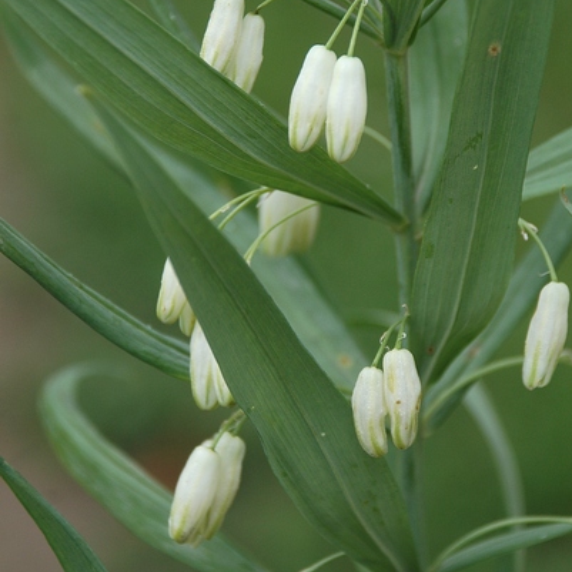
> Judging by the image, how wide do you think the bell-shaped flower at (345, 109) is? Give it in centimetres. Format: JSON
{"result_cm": 0.6}
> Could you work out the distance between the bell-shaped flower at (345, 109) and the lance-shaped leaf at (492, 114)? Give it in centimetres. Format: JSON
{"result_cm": 2.2}
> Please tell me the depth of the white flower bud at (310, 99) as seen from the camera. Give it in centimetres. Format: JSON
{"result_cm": 25.0}
